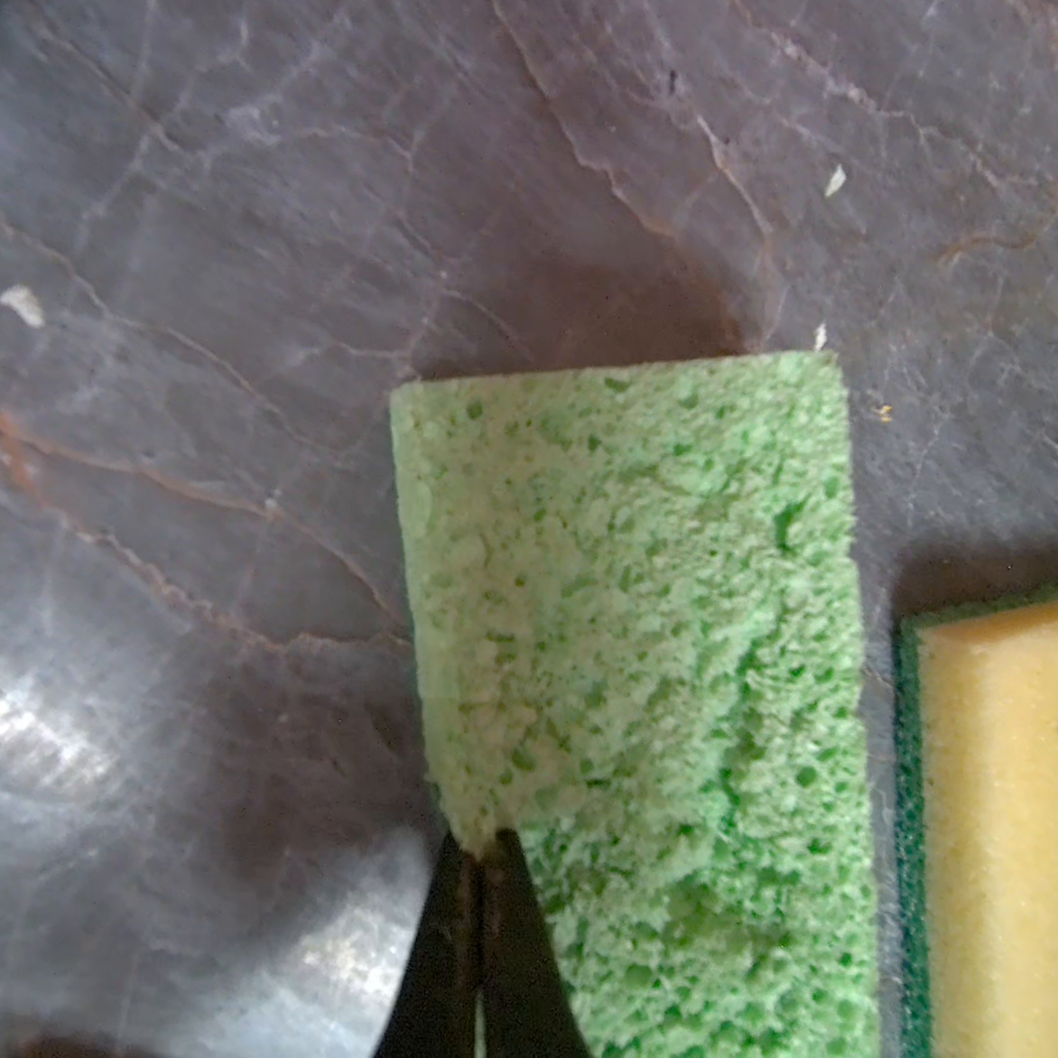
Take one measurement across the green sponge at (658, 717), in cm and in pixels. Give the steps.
Actual span ≈ 6.7 cm
Edges: (426, 735), (856, 702)
Span in the image = sqrt((856 - 426)^2 + (735 - 702)^2) = 431 px
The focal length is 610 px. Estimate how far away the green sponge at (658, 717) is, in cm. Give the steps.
Distance from the camera = focal length * actual span / span in the image = 610 * 6.7 / 431 = 9.5 cm
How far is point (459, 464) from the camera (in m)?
0.085
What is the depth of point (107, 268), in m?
0.087
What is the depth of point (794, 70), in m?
0.118
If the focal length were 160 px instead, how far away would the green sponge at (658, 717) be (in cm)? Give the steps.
Distance from the camera = focal length * actual span / span in the image = 160 * 6.7 / 431 = 2.5 cm
